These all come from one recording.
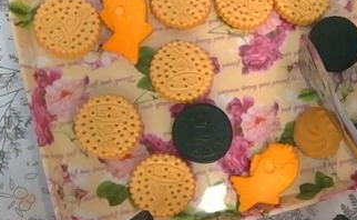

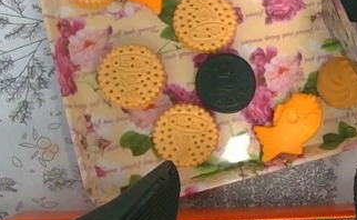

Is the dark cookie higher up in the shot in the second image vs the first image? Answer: yes
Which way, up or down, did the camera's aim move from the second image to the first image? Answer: up
